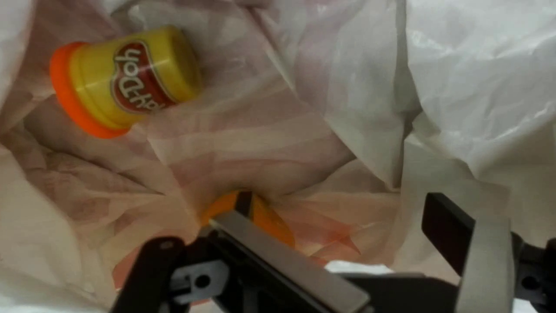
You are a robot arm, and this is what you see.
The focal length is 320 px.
How far should the jaws open to grab the yellow container at [125, 81]? Reply in plain English.
I'd say 4.3cm.
How far away does the yellow container at [125, 81] sit from the point where this was shot? Reply in plain English.
It's 15.0cm away.
